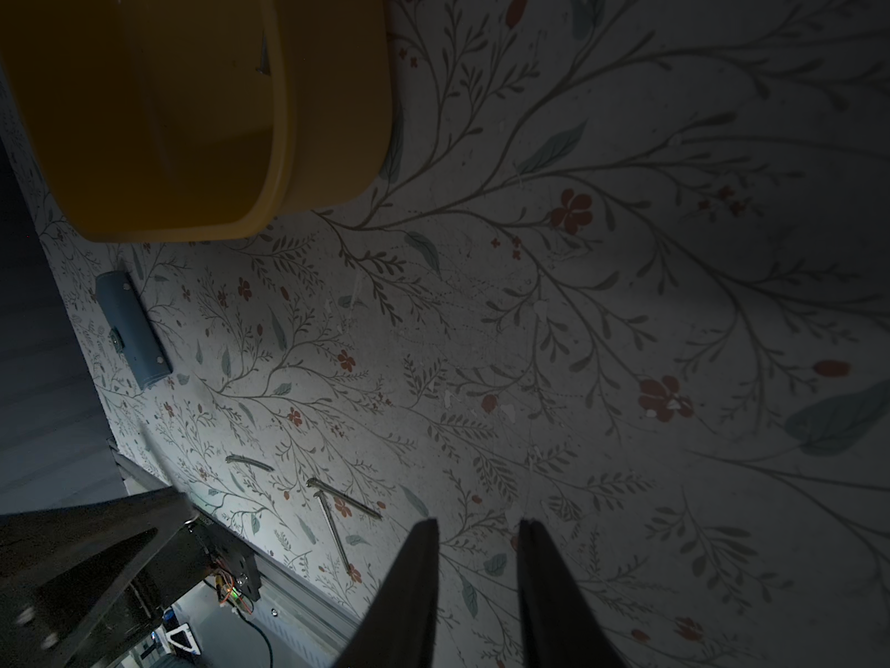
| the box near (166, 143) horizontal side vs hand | Left |
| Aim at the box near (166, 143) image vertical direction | Up |
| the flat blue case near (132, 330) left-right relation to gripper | Left |
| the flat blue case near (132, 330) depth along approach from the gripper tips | 26.1 cm |
